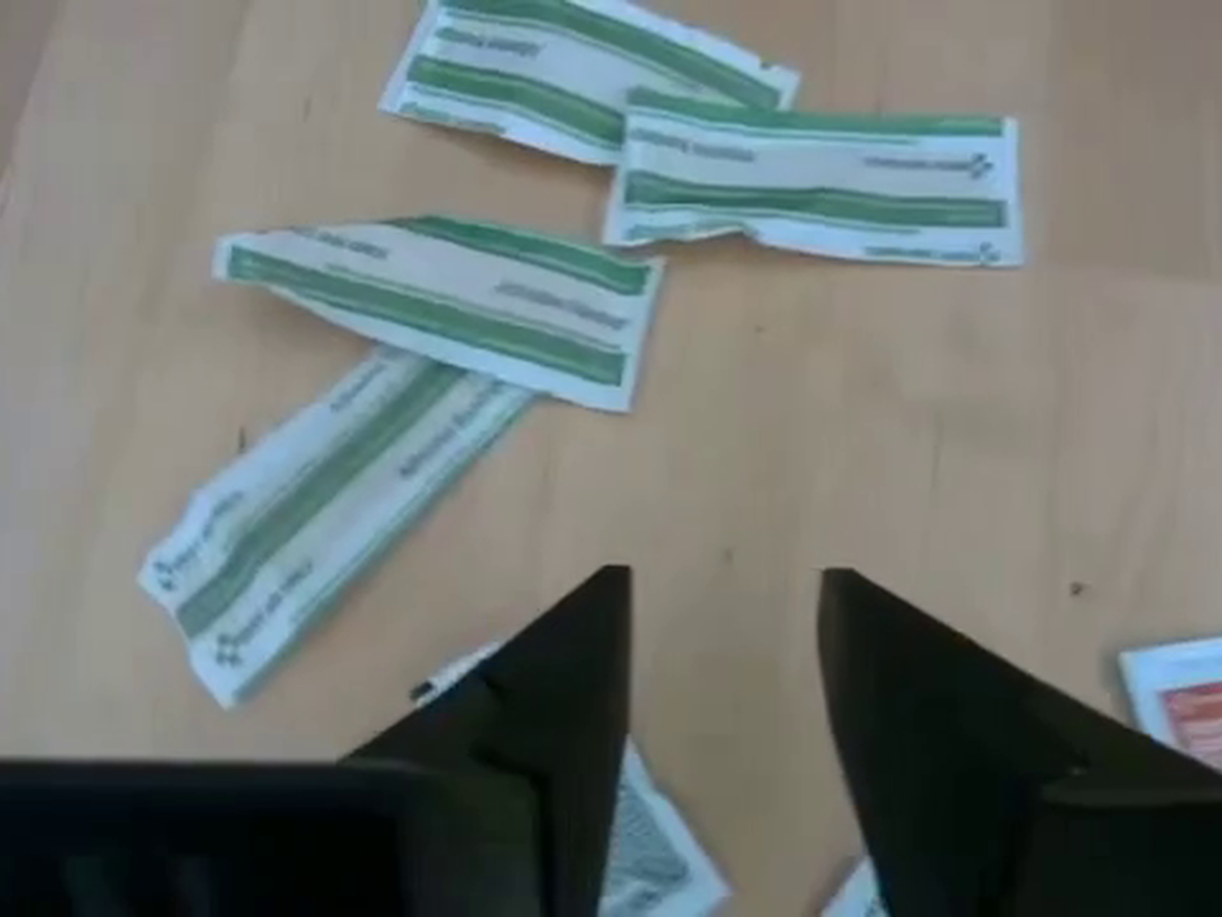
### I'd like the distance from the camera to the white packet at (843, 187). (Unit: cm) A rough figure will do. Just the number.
17

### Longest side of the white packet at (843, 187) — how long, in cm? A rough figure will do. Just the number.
8

